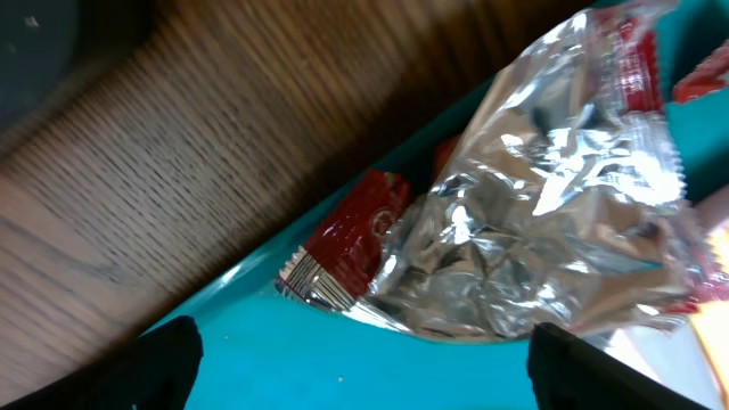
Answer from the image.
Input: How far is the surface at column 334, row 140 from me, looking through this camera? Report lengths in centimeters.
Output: That's 12.2 cm.
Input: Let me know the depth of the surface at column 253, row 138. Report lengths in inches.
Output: The depth is 4.7 in.
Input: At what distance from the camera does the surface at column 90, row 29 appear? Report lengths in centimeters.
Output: Approximately 10.4 cm.
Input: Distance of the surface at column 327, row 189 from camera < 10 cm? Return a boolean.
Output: False
